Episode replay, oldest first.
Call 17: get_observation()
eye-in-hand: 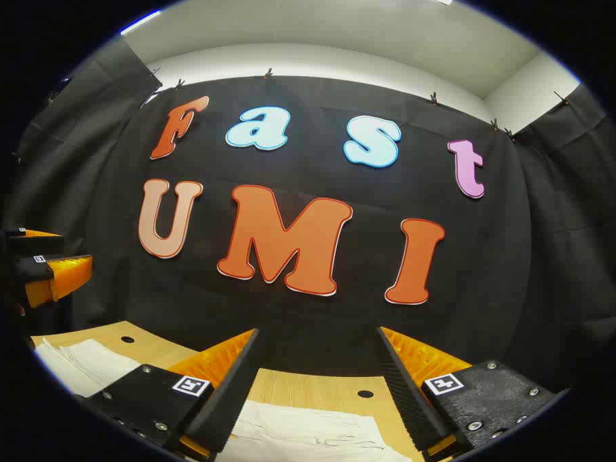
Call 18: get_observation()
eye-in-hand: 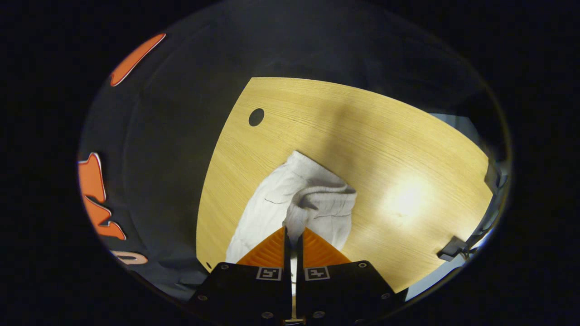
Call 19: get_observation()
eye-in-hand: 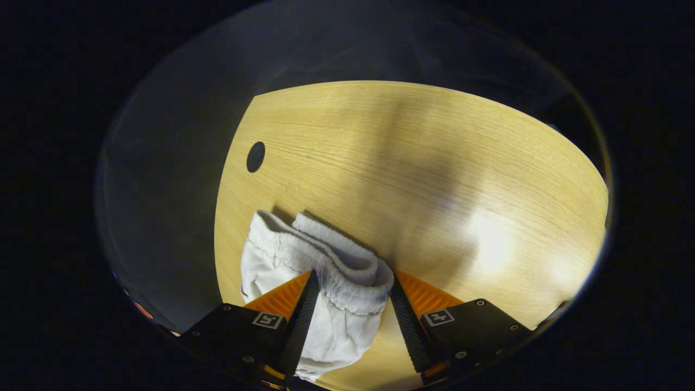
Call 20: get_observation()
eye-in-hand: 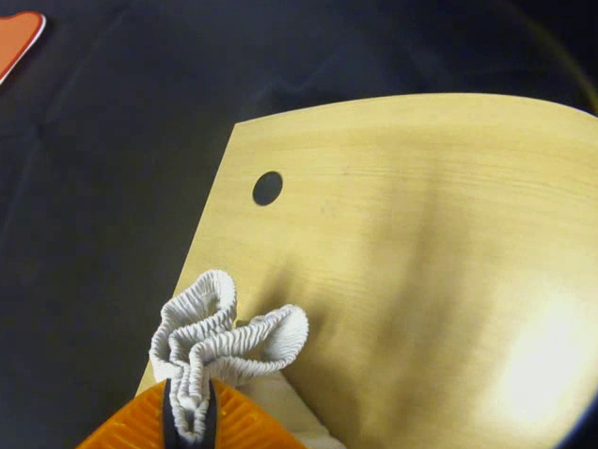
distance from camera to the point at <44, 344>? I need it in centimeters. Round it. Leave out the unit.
28

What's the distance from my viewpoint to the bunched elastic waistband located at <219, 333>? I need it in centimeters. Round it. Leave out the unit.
14

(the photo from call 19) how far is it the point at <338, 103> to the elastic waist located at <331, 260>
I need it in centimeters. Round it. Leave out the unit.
19

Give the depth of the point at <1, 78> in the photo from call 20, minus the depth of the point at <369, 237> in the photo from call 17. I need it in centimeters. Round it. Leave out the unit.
-43

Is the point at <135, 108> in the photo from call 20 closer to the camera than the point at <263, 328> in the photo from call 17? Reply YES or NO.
YES.

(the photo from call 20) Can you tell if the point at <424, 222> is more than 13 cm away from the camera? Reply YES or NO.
YES.

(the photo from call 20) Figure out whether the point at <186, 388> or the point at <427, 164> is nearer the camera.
point at <186, 388>

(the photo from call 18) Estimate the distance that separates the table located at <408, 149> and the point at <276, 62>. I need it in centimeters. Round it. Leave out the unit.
49

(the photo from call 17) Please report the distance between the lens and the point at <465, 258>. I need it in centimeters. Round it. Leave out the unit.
62

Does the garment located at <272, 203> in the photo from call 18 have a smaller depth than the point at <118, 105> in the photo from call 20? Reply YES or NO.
YES.

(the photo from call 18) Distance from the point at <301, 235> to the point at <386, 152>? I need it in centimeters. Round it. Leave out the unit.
19

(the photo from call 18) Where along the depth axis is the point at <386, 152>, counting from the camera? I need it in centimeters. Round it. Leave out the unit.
20

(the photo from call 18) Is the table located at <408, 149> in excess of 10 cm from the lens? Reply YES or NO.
YES.

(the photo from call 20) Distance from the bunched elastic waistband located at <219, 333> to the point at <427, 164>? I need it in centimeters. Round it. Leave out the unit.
19

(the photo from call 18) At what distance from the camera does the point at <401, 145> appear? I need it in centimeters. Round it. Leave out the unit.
18

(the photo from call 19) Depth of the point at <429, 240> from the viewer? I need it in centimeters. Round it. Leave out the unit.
13

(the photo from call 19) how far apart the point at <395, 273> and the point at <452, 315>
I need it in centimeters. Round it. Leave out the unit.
7

